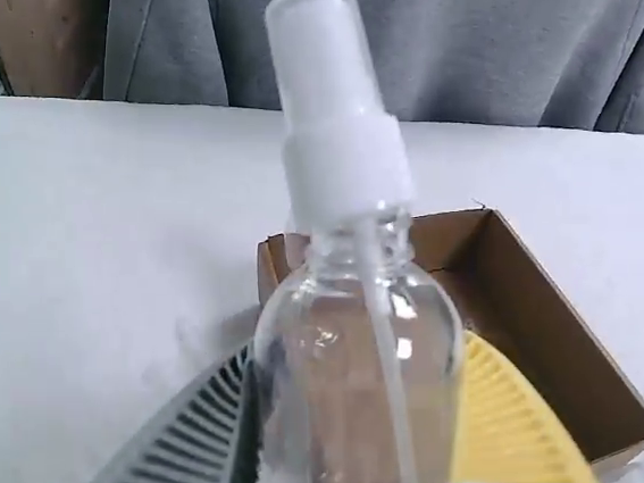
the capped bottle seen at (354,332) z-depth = 8.4 cm
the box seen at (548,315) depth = 28.0 cm
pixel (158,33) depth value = 44.1 cm
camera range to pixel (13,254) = 31.3 cm
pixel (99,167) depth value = 36.8 cm
